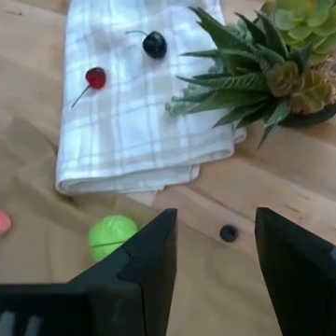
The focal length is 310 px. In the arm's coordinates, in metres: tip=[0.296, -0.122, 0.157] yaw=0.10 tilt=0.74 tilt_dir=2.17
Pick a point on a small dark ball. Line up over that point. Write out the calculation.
Small dark ball: at (230, 234)
Spot straight below the gripper: (280, 239)
Error right in the picture ≈ -0.043 m
Error up in the picture ≈ 0.004 m
Picture right, in the arm's axes = (cos(yaw), sin(yaw)) = (cos(0.10), sin(0.10)) = (0.995, 0.100)
Picture up, in the arm's axes = (-sin(yaw), cos(yaw)) = (-0.100, 0.995)
Move = error right × picture right + error up × picture up = -0.043 × (0.995, 0.100) + 0.004 × (-0.100, 0.995) = (-0.043, 0.000) m
New position = tip + move = (0.296, -0.122) + (-0.043, 0.000) = (0.253, -0.122) m
Length of the move = √((-0.043)² + 0.000²) = 0.043 m
Lined up already (within 0.02 m)? 0.043 ≥ 0.02, so no
